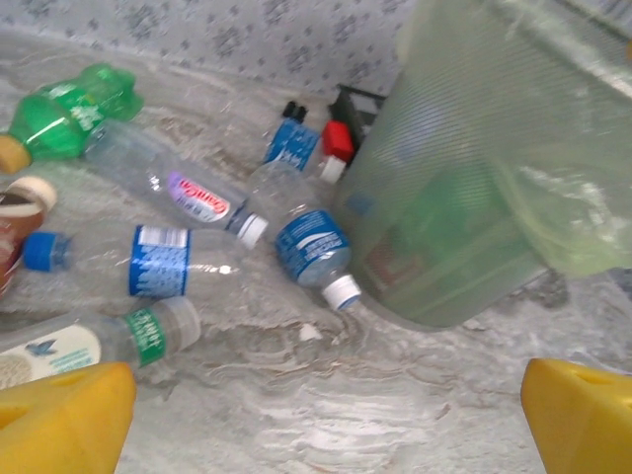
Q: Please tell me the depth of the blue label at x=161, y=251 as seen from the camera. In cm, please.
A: The camera is 29.3 centimeters from the blue label at x=161, y=251.
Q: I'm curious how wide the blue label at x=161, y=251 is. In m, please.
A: Roughly 0.040 meters.
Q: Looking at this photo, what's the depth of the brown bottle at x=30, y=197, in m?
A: That's 0.303 meters.
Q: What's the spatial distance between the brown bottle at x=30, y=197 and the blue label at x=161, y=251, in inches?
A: 4.6 inches
